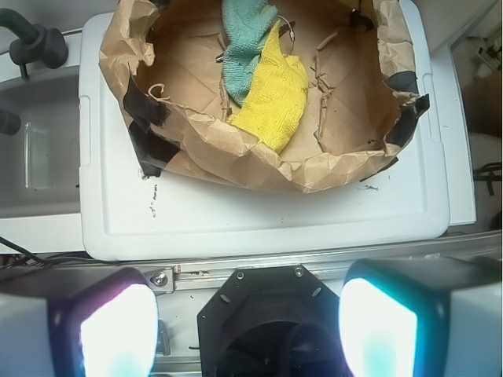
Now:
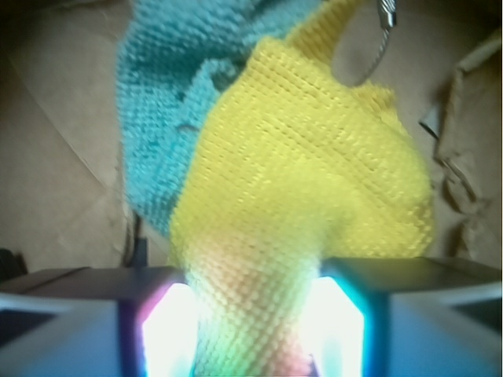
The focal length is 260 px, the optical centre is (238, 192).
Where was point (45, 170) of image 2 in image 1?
[195, 92]
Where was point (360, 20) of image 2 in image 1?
[289, 37]
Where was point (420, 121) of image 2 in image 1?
[309, 67]
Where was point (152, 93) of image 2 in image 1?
[232, 64]
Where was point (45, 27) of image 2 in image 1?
[183, 44]
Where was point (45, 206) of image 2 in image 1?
[196, 103]
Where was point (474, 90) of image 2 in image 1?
[327, 55]
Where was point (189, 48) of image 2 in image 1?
[243, 52]
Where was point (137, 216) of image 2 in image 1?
[227, 101]
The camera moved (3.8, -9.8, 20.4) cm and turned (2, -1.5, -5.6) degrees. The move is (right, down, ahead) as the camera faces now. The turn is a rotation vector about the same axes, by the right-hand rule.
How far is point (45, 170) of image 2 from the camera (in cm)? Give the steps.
Same point in image 1: (195, 92)
Lens distortion: too large to triangulate
Depth ≈ 8.8 cm
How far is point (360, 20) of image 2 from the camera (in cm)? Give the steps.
Same point in image 1: (289, 37)
Lens distortion: too large to triangulate
Depth ≈ 8.9 cm
